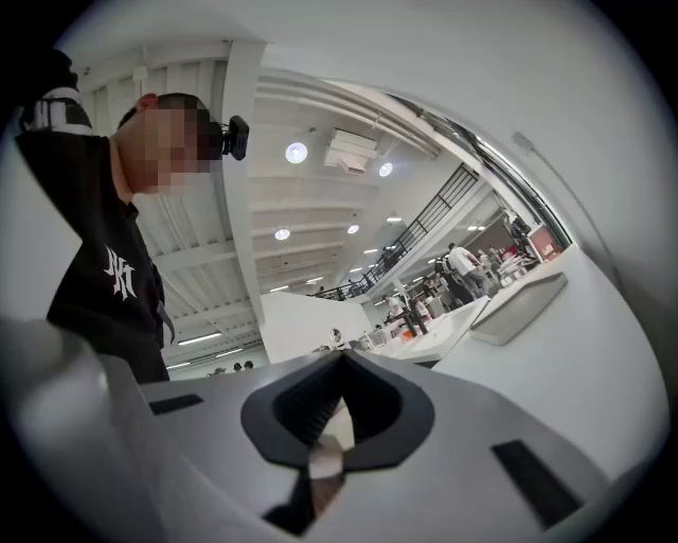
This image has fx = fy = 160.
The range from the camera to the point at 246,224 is 158 cm.
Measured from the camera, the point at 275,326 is 399 cm away.
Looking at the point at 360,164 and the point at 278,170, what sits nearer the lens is the point at 278,170.
